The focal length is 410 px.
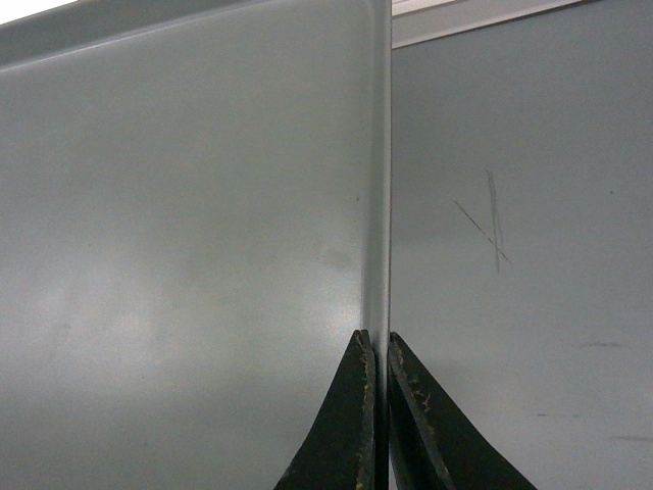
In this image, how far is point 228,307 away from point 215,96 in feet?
0.29

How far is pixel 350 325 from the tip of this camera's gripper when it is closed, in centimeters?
0.9

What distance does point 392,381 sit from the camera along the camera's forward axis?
0.08 metres

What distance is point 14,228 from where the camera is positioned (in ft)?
0.54

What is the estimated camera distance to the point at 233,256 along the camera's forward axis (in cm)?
12.9

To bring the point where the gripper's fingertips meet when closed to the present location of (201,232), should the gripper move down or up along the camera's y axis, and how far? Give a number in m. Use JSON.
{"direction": "up", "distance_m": 0.029}

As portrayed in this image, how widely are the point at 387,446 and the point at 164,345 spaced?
0.245 ft

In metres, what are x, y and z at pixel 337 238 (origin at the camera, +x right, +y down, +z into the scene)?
(0.001, -0.004, 0.121)

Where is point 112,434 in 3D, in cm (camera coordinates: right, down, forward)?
(-6.5, 5.4, 12.0)

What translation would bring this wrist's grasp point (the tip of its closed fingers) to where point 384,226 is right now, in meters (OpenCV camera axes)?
(0.004, -0.030, 0.008)

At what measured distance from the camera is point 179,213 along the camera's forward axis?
0.14 meters

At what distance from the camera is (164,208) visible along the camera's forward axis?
0.14 meters

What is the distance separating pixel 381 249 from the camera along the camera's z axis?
11.3cm

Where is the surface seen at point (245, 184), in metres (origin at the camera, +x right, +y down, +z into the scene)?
(-0.030, -0.023, 0.140)

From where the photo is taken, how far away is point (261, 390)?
11.1 cm

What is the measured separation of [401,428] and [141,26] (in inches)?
7.95

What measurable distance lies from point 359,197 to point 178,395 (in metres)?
0.08

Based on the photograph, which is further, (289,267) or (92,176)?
(92,176)

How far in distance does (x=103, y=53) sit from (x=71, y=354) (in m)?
0.14

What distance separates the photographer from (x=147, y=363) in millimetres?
124

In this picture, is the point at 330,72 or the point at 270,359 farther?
the point at 330,72

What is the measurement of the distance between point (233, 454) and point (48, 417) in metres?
0.07

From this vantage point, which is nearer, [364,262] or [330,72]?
[364,262]

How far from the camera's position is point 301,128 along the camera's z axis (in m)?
0.14

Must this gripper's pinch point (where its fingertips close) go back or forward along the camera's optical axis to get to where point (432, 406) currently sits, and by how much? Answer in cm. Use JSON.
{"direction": "back", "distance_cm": 2.8}
